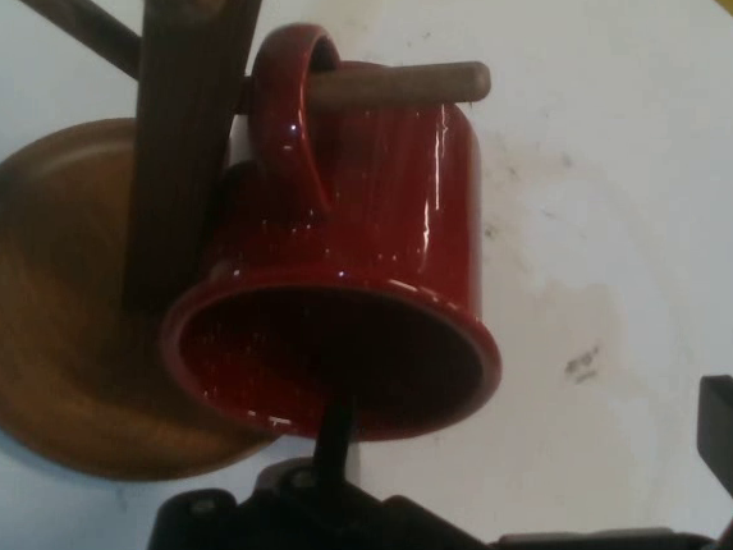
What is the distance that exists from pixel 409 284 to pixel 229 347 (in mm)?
83

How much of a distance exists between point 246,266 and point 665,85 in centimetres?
36.6

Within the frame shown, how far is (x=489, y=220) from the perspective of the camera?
0.38 m

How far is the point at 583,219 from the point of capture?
40.2cm

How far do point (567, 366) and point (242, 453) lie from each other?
0.16 meters

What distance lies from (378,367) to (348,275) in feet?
0.28

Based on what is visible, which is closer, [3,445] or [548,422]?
[3,445]

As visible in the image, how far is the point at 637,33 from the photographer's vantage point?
483 mm

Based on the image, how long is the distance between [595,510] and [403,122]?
20.1cm

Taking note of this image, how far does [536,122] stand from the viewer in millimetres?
422

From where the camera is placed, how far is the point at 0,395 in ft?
0.87

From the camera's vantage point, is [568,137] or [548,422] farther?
[568,137]

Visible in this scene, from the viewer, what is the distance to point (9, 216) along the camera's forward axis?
0.940ft

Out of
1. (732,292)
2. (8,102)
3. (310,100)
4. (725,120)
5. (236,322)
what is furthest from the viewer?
(725,120)

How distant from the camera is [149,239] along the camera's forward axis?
239 mm

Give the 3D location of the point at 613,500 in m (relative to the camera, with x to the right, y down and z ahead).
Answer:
(0.107, 0.098, 0.334)

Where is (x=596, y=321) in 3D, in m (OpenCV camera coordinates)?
(0.112, 0.023, 0.374)

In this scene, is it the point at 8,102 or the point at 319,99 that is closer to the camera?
the point at 319,99

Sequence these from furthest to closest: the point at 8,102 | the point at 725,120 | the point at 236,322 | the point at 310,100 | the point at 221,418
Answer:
1. the point at 725,120
2. the point at 8,102
3. the point at 221,418
4. the point at 236,322
5. the point at 310,100

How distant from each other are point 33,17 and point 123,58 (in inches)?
7.83

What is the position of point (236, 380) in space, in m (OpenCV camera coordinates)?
(-0.042, 0.034, 0.252)

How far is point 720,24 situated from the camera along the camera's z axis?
0.52 meters

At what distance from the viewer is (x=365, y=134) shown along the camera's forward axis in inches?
8.36
